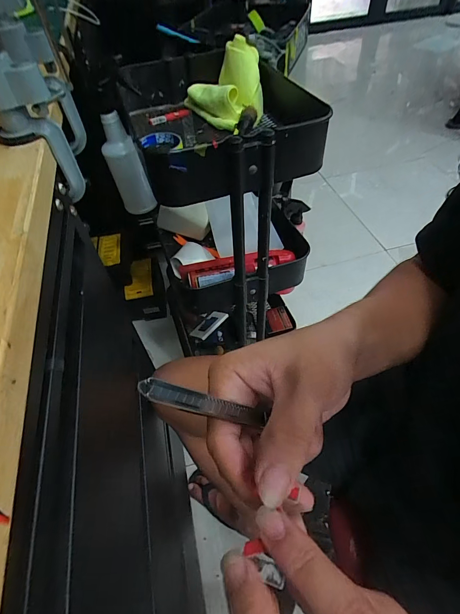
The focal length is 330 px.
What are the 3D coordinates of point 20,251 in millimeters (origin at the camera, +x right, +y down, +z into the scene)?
(-149, -40, 235)

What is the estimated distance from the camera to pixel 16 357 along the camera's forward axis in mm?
195

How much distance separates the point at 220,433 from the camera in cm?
18.5

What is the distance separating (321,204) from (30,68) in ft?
4.581

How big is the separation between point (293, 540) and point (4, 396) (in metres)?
0.158

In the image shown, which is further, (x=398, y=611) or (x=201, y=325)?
(x=201, y=325)

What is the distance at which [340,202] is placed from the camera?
157.4 centimetres

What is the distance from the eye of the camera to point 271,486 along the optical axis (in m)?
0.153

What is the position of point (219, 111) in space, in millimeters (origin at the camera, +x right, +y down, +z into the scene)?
(-20, -389, 660)

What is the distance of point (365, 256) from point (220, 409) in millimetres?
1343

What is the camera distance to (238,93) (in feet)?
2.080

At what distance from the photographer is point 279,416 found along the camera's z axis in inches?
6.70

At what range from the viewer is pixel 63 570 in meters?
0.210

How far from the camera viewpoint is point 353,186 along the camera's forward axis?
1.603 m

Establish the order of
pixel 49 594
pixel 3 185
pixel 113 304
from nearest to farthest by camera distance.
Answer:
pixel 49 594 → pixel 3 185 → pixel 113 304

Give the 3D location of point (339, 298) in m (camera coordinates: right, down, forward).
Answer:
(0.427, -0.034, 1.295)

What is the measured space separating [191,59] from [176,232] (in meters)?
0.374

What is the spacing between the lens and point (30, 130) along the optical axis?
13.34 inches

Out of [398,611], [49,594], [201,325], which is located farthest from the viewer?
[201,325]

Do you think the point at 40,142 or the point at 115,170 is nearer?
the point at 40,142

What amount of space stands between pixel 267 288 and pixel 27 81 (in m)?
0.522

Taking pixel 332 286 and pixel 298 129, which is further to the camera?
pixel 332 286

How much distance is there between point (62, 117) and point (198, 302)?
616 millimetres
